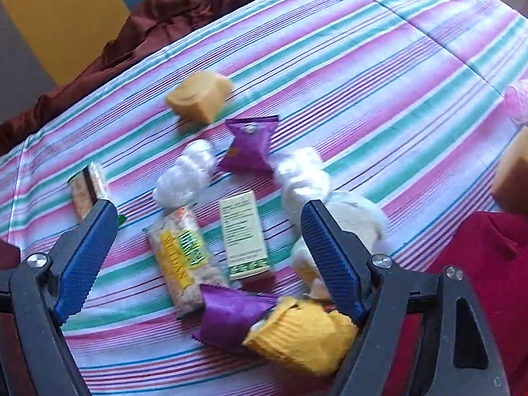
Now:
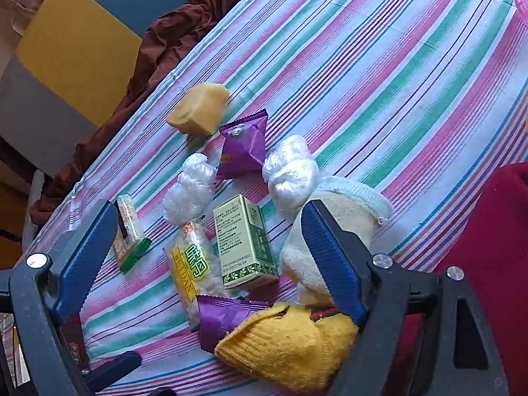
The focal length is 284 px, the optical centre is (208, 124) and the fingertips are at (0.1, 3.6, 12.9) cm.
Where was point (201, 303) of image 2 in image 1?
[204, 292]
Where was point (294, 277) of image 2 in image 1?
[309, 273]
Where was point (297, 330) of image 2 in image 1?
[319, 319]
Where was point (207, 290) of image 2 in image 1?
[203, 279]
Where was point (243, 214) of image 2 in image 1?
[254, 209]
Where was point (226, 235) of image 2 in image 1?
[235, 227]
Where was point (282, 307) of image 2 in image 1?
[293, 300]
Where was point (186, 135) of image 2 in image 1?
[177, 117]
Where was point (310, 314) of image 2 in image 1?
[322, 307]
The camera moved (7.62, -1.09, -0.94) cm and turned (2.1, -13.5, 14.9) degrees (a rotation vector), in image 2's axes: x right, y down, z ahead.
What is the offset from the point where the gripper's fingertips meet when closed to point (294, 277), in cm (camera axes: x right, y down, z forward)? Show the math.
In image 1: (309, 273)
Lens distortion: too large to triangulate
Depth ≈ 14.2 cm
Right of the camera ≈ 5.0 cm
Down from the camera ≈ 8.9 cm
From the fingertips = (right, down, depth) - fingertips = (5.0, 8.9, 14.2) - (0.1, 3.6, 12.9) = (4.9, 5.3, 1.3) cm
If I closed now, would that point be between the fingertips? no
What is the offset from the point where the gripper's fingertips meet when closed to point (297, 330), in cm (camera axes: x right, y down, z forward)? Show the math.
In image 1: (319, 319)
Lens distortion: too large to triangulate
Depth ≈ 11.3 cm
Right of the camera ≈ 4.6 cm
Down from the camera ≈ 10.6 cm
From the fingertips = (right, down, depth) - fingertips = (4.6, 10.6, 11.3) - (0.1, 3.6, 12.9) = (4.5, 7.0, -1.6) cm
If I closed now, would that point be between the fingertips? no
